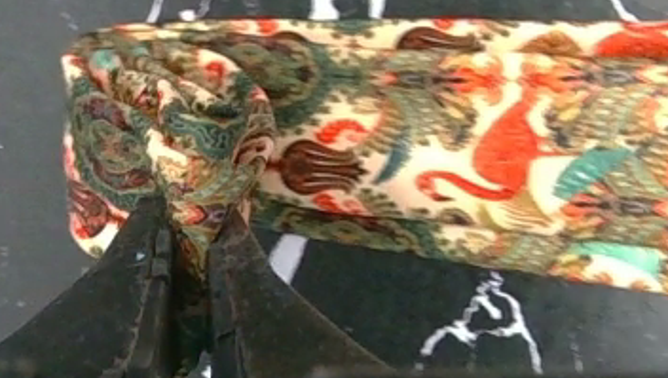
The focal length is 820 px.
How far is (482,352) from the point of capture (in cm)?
18.8

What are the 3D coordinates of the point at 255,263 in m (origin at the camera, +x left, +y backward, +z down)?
(0.011, -0.112, 0.010)

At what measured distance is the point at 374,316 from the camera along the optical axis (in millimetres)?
192

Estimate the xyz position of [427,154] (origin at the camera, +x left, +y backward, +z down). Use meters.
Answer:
(-0.018, -0.167, -0.007)

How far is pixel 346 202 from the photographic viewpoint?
0.174 meters

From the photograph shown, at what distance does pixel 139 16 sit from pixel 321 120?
0.053 m

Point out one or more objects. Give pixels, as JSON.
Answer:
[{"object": "tie", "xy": [629, 147]}]

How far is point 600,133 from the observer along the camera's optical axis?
15.8cm

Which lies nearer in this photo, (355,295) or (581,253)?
(581,253)

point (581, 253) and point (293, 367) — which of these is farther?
point (581, 253)

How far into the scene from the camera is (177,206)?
0.125 m

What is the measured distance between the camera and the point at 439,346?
190 mm

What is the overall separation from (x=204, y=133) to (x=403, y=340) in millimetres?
84

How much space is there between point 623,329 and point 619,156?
0.132 feet

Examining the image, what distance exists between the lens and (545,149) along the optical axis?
0.526 feet

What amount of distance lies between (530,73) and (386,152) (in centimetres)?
3.1

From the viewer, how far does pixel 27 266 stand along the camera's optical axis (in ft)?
0.705

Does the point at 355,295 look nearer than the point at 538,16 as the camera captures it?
No
